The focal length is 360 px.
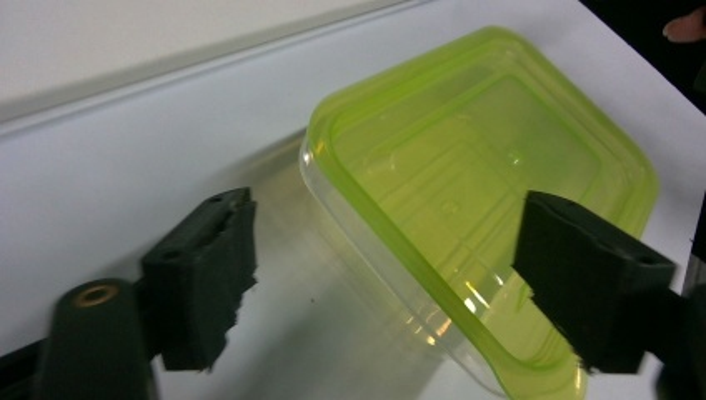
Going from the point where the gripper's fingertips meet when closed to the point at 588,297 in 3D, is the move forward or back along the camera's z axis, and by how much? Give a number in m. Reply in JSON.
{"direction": "back", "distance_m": 0.040}

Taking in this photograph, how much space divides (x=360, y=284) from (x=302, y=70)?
115mm

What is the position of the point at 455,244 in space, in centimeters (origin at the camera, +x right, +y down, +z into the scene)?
(4.9, 2.1, 17.2)

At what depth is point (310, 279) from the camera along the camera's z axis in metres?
0.139

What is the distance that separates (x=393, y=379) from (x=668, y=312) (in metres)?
0.092

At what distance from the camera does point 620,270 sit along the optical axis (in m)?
0.066

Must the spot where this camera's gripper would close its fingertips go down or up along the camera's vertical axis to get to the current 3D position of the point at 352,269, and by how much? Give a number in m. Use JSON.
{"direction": "down", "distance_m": 0.020}

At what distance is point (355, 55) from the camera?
21.1 centimetres

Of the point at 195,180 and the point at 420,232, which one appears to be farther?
the point at 420,232

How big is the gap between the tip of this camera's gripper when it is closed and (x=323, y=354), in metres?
0.053

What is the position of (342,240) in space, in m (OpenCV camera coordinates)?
(-0.005, 0.017, 0.152)

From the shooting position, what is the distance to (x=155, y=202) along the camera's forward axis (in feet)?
0.431

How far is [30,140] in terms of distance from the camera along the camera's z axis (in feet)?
0.410

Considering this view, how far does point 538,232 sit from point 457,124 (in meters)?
0.136

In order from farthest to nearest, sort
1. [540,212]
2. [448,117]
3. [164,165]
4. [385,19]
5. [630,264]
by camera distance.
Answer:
[385,19] > [448,117] > [164,165] > [540,212] > [630,264]

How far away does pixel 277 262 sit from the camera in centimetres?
13.7

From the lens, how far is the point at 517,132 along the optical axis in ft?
0.754

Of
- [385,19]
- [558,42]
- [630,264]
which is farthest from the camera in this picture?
[558,42]

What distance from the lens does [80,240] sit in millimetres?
117

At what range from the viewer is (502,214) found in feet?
0.630

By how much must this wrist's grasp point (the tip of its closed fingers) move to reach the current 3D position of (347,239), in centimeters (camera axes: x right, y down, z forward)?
(-1.2, 0.9, 3.7)

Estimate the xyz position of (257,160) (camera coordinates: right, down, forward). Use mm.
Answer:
(-41, -17, 155)

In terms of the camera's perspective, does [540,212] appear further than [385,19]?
No

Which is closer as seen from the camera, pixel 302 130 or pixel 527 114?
pixel 302 130

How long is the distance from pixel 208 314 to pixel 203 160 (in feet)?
0.298

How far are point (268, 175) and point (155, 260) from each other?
0.093 m

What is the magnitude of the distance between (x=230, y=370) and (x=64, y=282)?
0.190 feet
